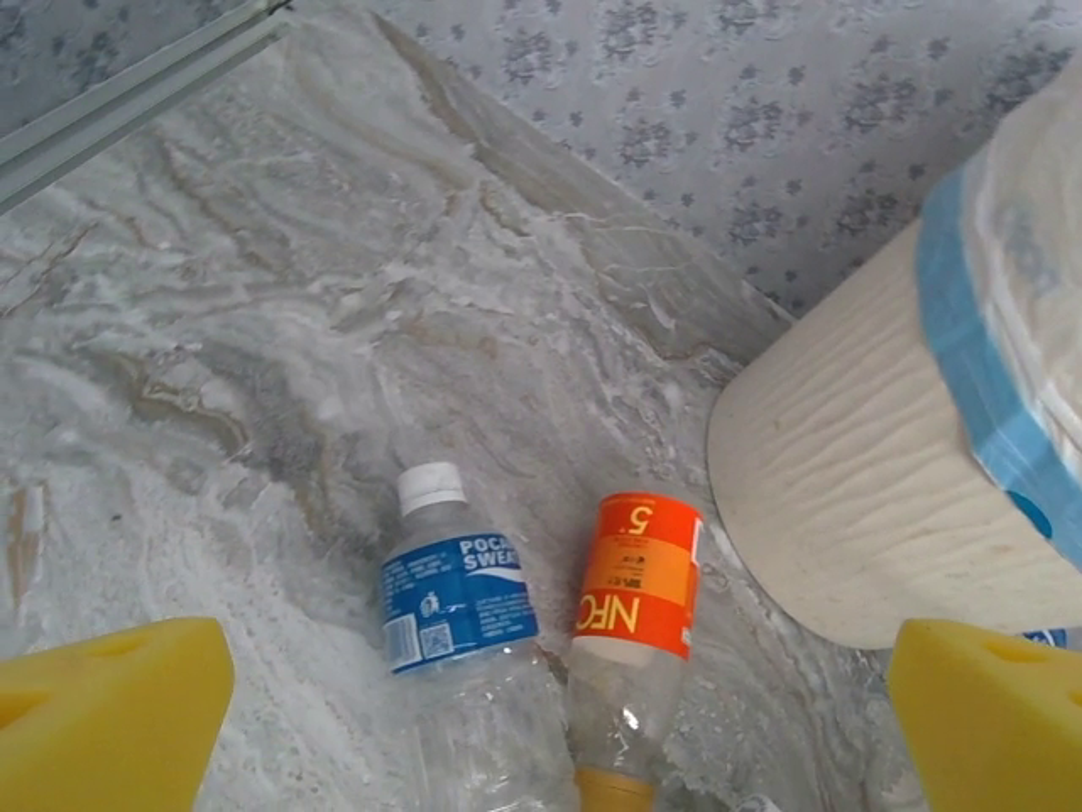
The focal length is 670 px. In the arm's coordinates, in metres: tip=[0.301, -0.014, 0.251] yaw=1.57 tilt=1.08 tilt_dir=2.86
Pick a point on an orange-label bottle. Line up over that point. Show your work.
Orange-label bottle: at (639, 582)
Where the gripper would land: (293, 766)
Offset right in the picture ≈ 0.137 m
Offset up in the picture ≈ 0.081 m
Picture right, in the arm's axes = (cos(yaw), sin(yaw)) = (cos(1.57), sin(1.57)) = (0.001, 1.000)
Picture up, in the arm's axes = (-sin(yaw), cos(yaw)) = (-1.000, 0.001)
Move = offset right × picture right + offset up × picture up = 0.137 × (0.001, 1.000) + 0.081 × (-1.000, 0.001) = (-0.081, 0.137) m
Goal = tip + move = (0.301, -0.014) + (-0.081, 0.137) = (0.220, 0.123) m
Distance to move = √((-0.081)² + 0.137²) = 0.159 m
Already lined up (within 0.02 m)? 0.159 ≥ 0.02, so no
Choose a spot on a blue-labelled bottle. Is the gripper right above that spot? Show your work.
Blue-labelled bottle: at (482, 702)
Where the gripper would land: (293, 766)
Offset right in the picture ≈ 0.080 m
Offset up in the picture ≈ 0.030 m
Picture right, in the arm's axes = (cos(yaw), sin(yaw)) = (cos(1.57), sin(1.57)) = (0.001, 1.000)
Picture up, in the arm's axes = (-sin(yaw), cos(yaw)) = (-1.000, 0.001)
Move = offset right × picture right + offset up × picture up = 0.080 × (0.001, 1.000) + 0.030 × (-1.000, 0.001) = (-0.030, 0.080) m
Goal = tip + move = (0.301, -0.014) + (-0.030, 0.080) = (0.271, 0.066) m
Distance to move = √((-0.030)² + 0.080²) = 0.085 m
Lined up (within 0.02 m)? 0.085 ≥ 0.02, so no
